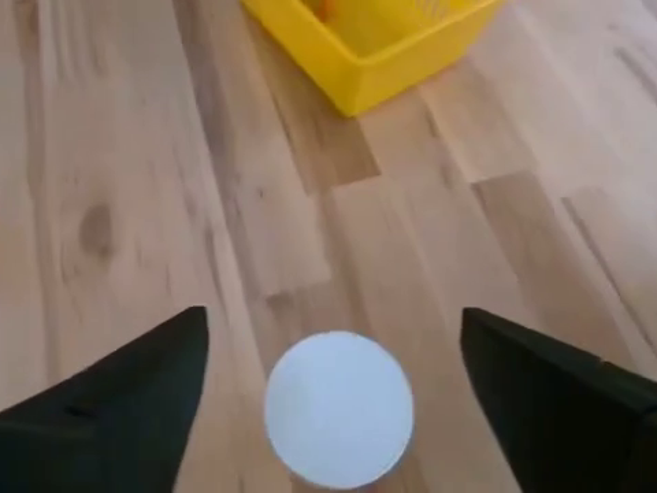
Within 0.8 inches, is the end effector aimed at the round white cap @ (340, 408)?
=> Nope
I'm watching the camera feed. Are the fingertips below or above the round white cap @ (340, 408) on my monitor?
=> Above
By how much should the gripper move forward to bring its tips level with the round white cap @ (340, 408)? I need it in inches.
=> 0.4 inches
